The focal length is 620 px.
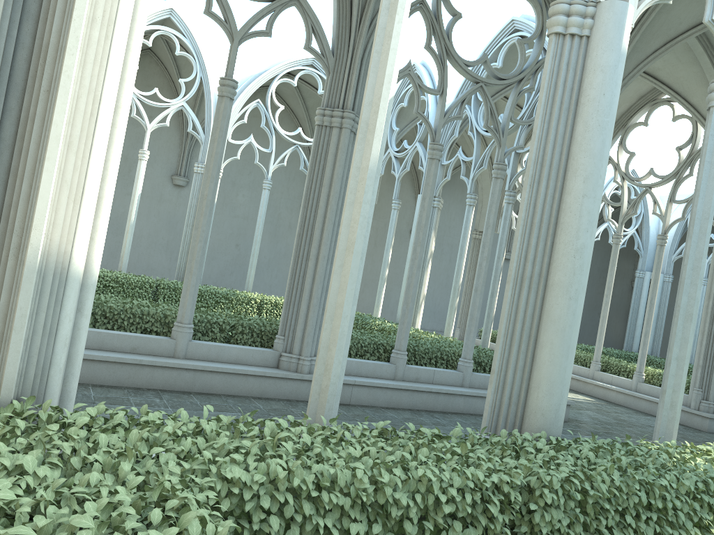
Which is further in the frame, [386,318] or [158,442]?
[386,318]

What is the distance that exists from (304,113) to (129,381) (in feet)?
48.9

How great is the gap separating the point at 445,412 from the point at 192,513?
26.1 feet

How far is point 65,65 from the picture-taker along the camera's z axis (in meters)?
2.89

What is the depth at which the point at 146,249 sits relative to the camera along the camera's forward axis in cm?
1987

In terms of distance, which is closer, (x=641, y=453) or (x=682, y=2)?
(x=641, y=453)

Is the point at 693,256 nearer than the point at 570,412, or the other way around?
the point at 693,256

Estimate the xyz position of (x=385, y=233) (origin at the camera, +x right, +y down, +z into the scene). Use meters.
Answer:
(1.08, -1.32, 23.67)

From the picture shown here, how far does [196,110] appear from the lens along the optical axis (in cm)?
1976

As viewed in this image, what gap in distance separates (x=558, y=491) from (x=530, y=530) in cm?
26

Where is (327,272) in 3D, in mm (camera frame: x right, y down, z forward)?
(-417, 64, 8709)

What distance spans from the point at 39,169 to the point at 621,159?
15.7 meters

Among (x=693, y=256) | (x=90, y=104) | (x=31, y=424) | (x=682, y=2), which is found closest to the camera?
(x=31, y=424)

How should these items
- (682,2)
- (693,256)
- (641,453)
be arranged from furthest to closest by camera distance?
(682,2)
(693,256)
(641,453)

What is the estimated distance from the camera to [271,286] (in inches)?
858

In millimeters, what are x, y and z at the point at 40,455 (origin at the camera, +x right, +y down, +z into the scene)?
(-1186, 703, 2313)

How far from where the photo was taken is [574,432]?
9.76m

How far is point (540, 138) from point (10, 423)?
3.81 meters

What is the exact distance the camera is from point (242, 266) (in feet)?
69.9

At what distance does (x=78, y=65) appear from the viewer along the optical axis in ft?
9.64

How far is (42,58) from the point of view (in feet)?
9.69

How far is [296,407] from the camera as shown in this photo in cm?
801

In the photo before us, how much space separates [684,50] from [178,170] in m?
14.6
